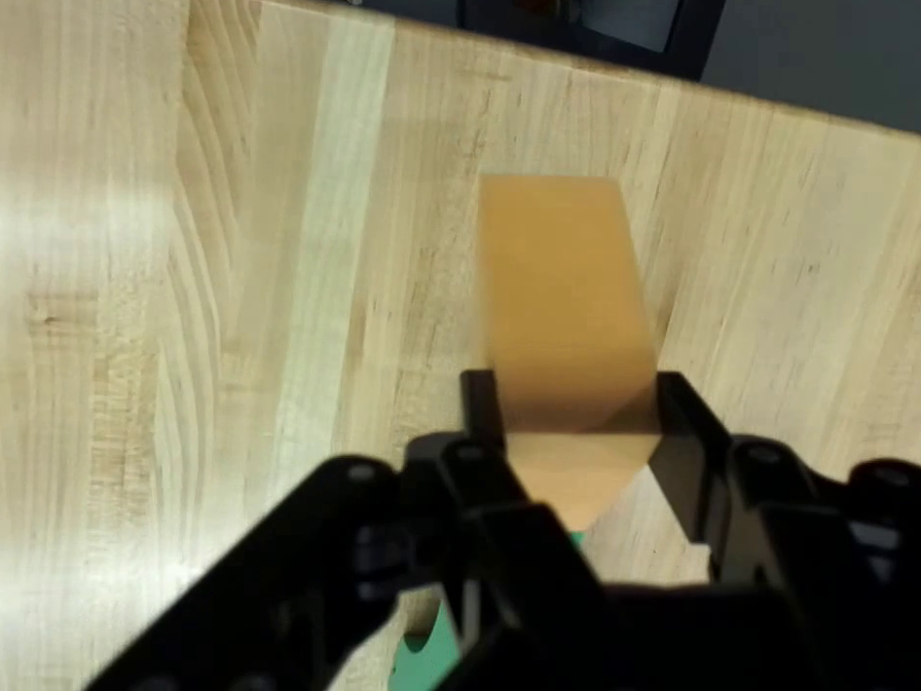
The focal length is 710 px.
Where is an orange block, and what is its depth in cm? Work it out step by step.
Pixel: (569, 290)
Edges: (484, 357), (654, 343)
Span in the image = √((654 − 484)² + (357 − 343)²) = 171 px
Actual span ≈ 3.9 cm
Depth = focal length × actual span ÷ span in the image = 710 × 3.9 ÷ 171 = 16.2 cm
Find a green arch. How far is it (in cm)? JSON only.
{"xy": [423, 660], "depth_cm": 33.7}
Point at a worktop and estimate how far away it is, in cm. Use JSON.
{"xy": [116, 380], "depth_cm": 31.0}
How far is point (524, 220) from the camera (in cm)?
17.7
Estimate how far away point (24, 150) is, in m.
0.278
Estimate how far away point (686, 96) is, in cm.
31.9
